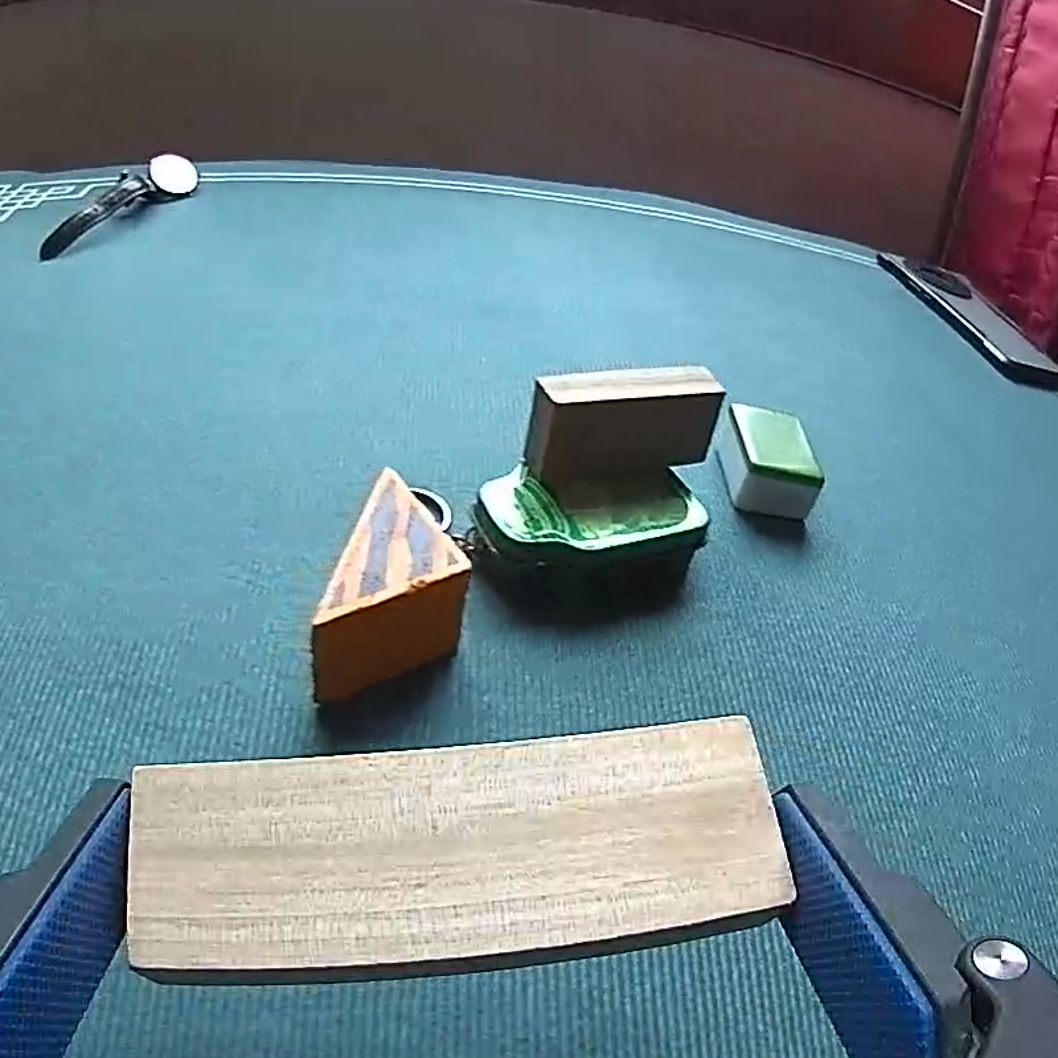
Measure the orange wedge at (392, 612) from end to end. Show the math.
True span ≈ 4.7 cm
Endpoints: (352, 698), (436, 520)
Span in pixels = √((436 − 352)² + (698 − 520)²) = 197 px
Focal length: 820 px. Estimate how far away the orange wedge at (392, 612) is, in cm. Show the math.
Depth = focal length × true span / span in pixels = 820 × 4.7 / 197 = 19.6 cm
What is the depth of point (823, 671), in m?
0.217
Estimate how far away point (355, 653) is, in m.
0.184
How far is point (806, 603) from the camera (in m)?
0.237
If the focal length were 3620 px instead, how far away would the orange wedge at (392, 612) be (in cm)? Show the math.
Depth = focal length × true span / span in pixels = 3620 × 4.7 / 197 = 86.4 cm
